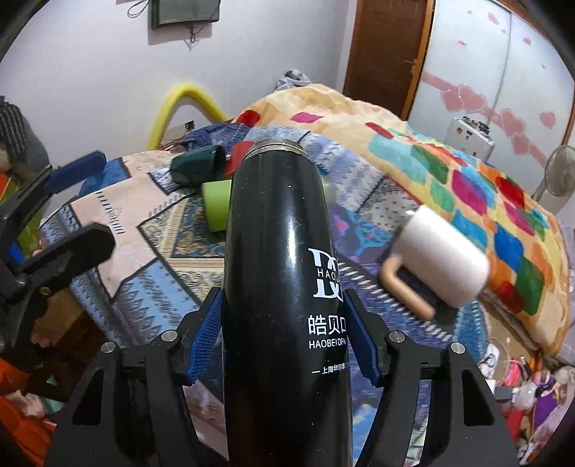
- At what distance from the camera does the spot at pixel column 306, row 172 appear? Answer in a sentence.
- It's roughly 13.2 cm from the lens.
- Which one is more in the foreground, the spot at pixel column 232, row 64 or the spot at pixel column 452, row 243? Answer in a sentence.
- The spot at pixel column 452, row 243 is in front.
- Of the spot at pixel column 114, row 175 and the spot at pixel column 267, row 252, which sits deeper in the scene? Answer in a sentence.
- The spot at pixel column 114, row 175 is further away.
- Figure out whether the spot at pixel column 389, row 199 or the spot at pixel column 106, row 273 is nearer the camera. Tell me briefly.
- Should be the spot at pixel column 106, row 273.
